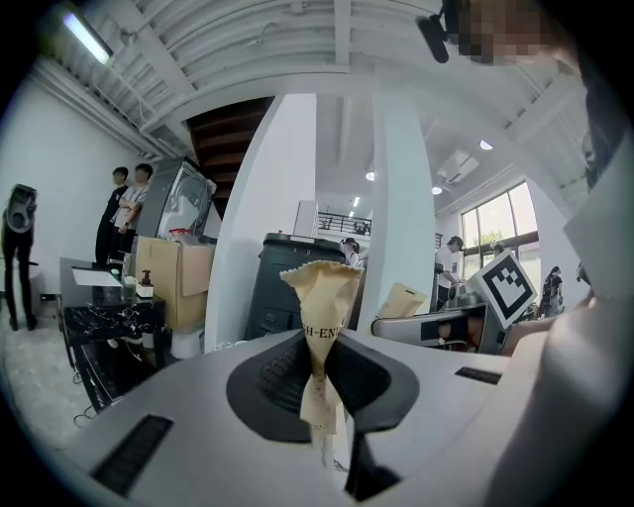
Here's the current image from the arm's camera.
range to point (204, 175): 132.8cm
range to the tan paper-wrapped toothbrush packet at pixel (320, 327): 8.3cm
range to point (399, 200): 51.9cm
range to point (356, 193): 544.4cm
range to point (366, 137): 394.0cm
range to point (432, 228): 49.7cm
